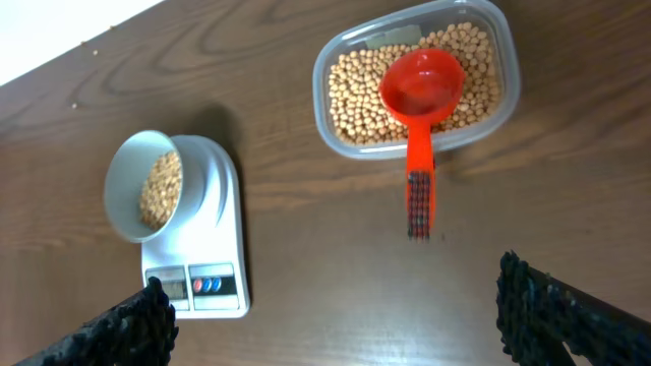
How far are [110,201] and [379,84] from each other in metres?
0.325

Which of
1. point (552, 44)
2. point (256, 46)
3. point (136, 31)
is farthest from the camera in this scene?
point (136, 31)

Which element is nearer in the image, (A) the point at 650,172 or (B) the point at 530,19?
(A) the point at 650,172

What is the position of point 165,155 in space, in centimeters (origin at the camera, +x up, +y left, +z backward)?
(3.2, 19.0, -39.7)

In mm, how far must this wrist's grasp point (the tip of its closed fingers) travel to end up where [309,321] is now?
279

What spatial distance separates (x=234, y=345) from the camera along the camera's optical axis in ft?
1.253

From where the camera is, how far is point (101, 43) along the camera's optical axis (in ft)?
1.826

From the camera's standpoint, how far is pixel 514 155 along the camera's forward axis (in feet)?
0.960

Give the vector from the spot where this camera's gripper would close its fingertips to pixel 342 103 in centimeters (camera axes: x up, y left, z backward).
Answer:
(10.6, -1.8, -20.6)

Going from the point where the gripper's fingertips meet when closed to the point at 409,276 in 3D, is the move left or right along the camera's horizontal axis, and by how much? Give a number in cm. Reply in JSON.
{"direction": "right", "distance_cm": 8.3}

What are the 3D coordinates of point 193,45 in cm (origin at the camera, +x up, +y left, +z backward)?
(19.4, 18.3, -46.8)

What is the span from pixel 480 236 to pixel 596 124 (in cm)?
13.1

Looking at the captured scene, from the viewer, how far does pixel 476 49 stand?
265 mm

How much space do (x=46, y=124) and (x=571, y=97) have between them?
781 millimetres

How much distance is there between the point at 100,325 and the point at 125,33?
60.4 cm

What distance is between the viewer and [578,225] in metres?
0.268

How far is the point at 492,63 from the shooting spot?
0.837ft

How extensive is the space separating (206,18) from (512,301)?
0.509 meters

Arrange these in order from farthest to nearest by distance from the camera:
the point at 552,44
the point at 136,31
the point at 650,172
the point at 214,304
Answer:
the point at 136,31, the point at 214,304, the point at 552,44, the point at 650,172

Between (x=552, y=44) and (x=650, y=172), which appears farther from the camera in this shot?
(x=552, y=44)

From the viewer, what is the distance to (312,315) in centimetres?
34.9

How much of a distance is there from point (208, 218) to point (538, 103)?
35.0 centimetres

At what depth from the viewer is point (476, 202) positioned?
0.985 feet

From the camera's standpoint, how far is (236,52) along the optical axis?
435 millimetres

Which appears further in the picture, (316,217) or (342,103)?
(316,217)

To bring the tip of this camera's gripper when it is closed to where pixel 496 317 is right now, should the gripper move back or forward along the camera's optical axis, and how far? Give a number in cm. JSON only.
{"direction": "back", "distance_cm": 1.8}

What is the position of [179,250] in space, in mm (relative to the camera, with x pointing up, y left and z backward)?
(-83, 170, -392)
